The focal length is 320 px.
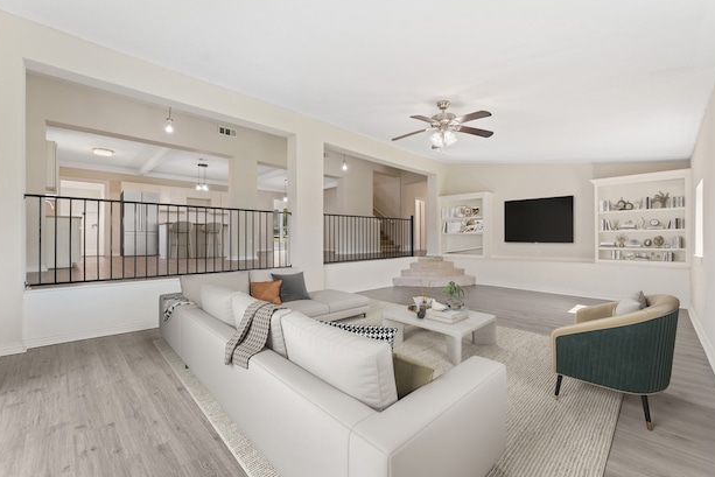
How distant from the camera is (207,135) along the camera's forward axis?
264 inches

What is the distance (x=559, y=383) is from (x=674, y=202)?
5.25 metres

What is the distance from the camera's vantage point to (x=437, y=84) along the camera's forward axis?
3866 millimetres

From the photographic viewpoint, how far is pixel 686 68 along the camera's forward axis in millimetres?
2983

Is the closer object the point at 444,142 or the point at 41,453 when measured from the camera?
the point at 41,453

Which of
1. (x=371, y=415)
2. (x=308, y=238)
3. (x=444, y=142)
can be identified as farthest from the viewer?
(x=308, y=238)

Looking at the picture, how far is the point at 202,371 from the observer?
243 centimetres

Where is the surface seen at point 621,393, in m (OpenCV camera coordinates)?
(2.07, 1.22, 2.49)

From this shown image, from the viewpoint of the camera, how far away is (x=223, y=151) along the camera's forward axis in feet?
23.0

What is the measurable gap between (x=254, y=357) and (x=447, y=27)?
304cm

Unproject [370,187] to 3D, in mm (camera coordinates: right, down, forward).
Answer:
(393, -1594, 9910)

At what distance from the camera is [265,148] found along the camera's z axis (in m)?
7.78

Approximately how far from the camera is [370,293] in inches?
256

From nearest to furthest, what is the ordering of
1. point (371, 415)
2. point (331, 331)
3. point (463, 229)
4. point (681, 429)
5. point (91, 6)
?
point (371, 415)
point (331, 331)
point (681, 429)
point (91, 6)
point (463, 229)

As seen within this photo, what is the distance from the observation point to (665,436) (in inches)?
76.8

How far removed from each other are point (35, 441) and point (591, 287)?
7666 millimetres

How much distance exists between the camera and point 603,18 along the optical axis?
2.49 meters

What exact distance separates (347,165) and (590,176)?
5791 mm

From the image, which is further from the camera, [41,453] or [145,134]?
[145,134]

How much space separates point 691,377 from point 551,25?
3.24 metres

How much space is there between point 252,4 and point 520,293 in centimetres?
647

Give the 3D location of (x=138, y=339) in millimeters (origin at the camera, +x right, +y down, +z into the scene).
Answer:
(-2484, 1149, 3596)

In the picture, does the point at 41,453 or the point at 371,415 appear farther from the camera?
the point at 41,453
